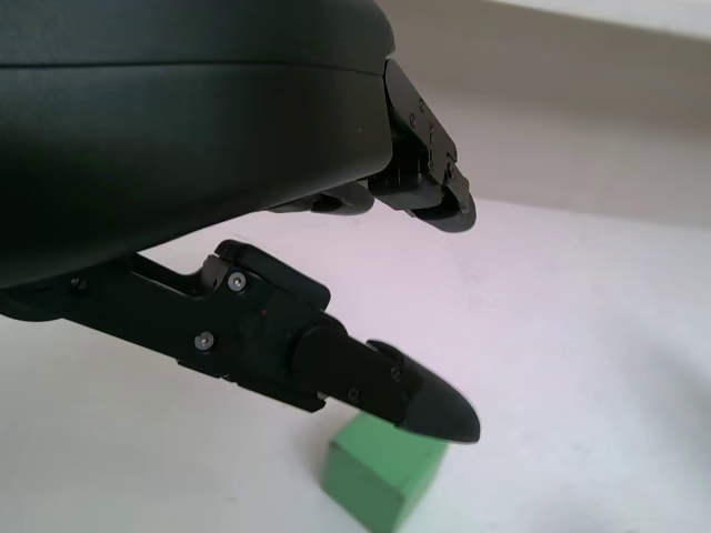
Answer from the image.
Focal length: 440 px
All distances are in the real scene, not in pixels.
Say how far point <692, 197> is from point <567, 425>. Reply in plain English.
Answer: My estimate is 37 centimetres.
Estimate how far point <619, 423> lies from point <676, 203> in the physical scene. Reply in plain English.
Answer: Roughly 33 centimetres in a straight line.
Can you tell how far point <587, 168> is from the camera? Reply in plain English.
Answer: Roughly 48 centimetres.
How far back from the lens is point <187, 434>? Reply in plain English.
Answer: 26 centimetres, roughly.
distance point <587, 168> and point <187, 434>
Reply in plain English.
Answer: The distance is about 47 centimetres.
Depth to point <619, 423>, please. Reply in plain English.
Answer: Looks like 30 centimetres.
How far into the scene is point <676, 203>, counting from the camera? Reply in plain English.
Answer: It's about 50 centimetres away.
